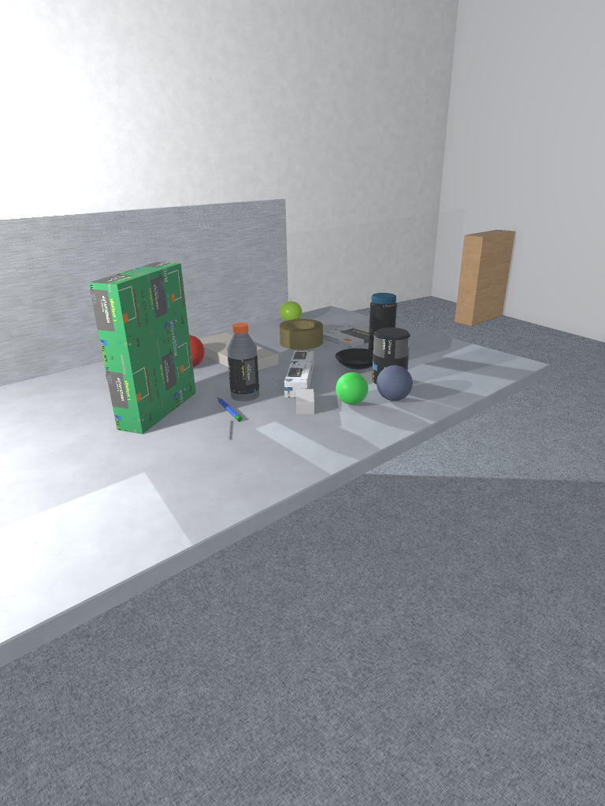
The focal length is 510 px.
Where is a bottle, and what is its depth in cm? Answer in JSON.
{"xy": [243, 364], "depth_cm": 98.1}
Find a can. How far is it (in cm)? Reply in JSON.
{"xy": [390, 349], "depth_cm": 102.4}
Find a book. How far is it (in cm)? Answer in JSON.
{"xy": [349, 334], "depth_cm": 135.4}
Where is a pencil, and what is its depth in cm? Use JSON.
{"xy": [230, 409], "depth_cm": 95.9}
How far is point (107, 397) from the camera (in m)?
1.044
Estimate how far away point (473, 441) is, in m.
2.391
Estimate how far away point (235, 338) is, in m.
0.974
